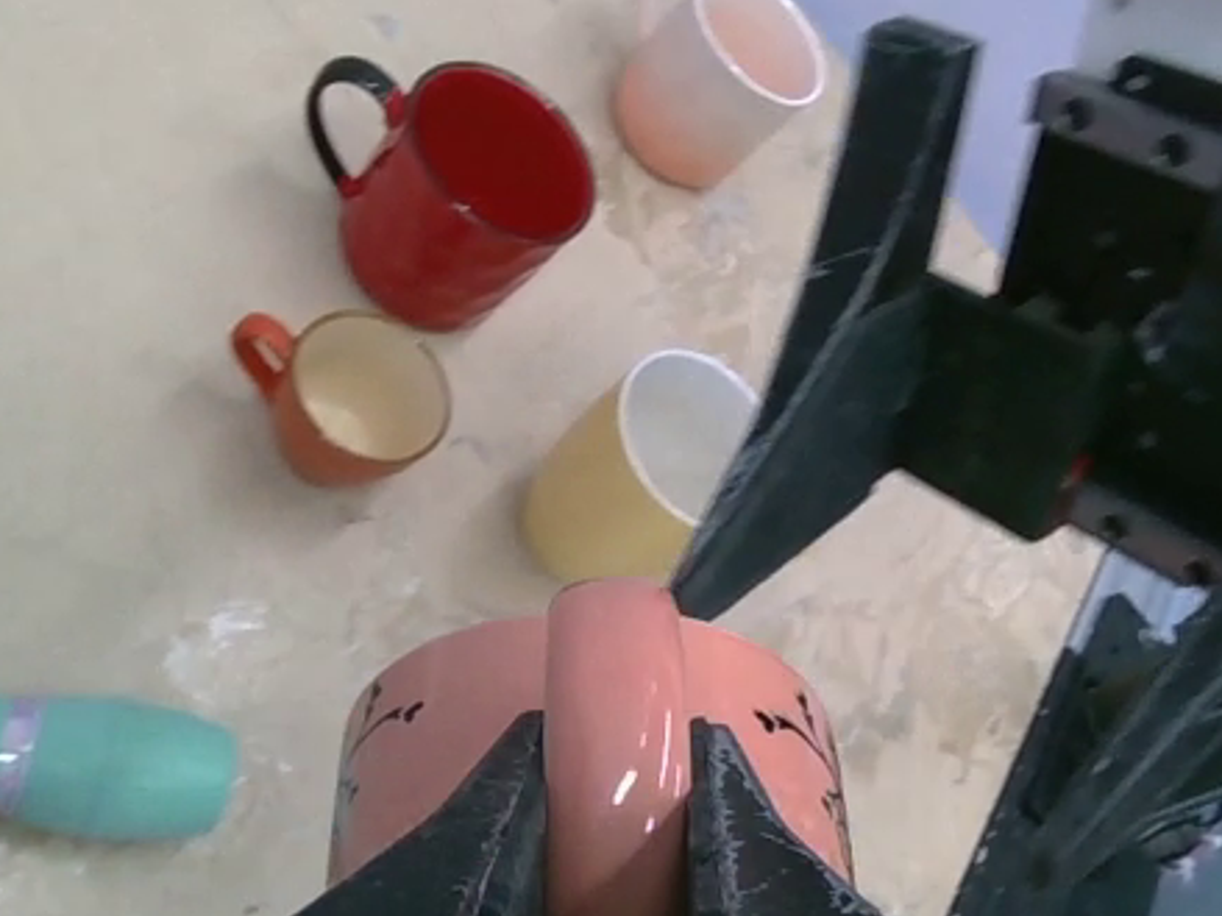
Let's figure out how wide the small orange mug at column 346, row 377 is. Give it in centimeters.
6.5 centimeters
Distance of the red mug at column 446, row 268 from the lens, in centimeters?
50.0 centimeters
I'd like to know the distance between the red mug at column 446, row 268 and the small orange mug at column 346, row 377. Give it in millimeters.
78 millimeters
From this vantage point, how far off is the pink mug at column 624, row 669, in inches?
4.8 inches
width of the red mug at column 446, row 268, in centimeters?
10.8 centimeters
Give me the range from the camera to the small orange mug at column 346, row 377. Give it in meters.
0.450 meters
